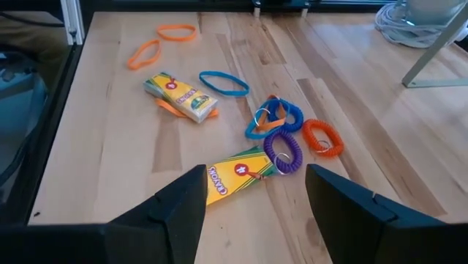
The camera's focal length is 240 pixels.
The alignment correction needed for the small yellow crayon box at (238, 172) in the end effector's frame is 1.2 cm left and 6.9 cm down.
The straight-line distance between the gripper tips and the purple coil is 15.6 cm.
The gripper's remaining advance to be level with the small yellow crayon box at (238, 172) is 11.6 cm.
